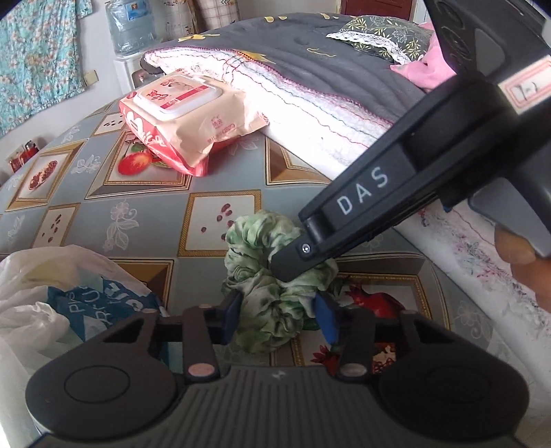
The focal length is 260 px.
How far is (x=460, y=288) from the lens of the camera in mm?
173

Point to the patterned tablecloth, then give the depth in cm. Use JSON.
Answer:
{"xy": [138, 221], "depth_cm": 21.5}

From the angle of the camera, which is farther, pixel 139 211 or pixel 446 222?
pixel 139 211

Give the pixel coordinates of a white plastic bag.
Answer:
(52, 293)

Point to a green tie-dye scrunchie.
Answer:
(272, 310)

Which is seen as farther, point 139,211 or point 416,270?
point 139,211

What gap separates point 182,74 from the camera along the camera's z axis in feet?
0.934

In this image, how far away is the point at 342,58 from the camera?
1.144ft

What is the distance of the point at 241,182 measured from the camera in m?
0.239

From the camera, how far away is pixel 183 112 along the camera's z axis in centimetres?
22.8

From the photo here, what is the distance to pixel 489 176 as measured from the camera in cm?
7.2

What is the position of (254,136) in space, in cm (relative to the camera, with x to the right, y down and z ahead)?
(-2.7, -11.3, 27.7)

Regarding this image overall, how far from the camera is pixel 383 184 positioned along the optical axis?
66 mm

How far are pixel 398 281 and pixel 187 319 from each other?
6.07 inches

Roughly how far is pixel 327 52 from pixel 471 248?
0.399 meters

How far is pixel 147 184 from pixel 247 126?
122 millimetres

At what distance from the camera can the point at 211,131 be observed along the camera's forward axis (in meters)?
0.237

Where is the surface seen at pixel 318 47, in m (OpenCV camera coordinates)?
(0.077, -0.359, 0.393)

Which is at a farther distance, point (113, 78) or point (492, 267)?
point (113, 78)

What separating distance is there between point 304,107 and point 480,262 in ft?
0.673
